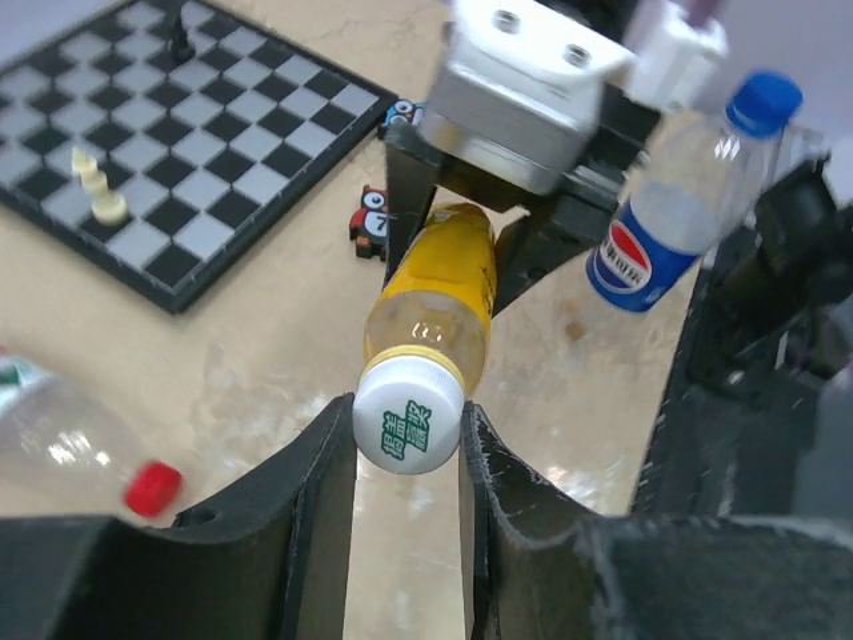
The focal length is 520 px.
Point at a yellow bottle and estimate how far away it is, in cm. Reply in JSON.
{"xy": [428, 327], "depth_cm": 16.2}
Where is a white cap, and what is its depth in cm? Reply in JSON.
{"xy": [409, 400], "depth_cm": 13.8}
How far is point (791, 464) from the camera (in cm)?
40.7
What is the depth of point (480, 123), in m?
0.133
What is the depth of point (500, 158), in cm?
14.0
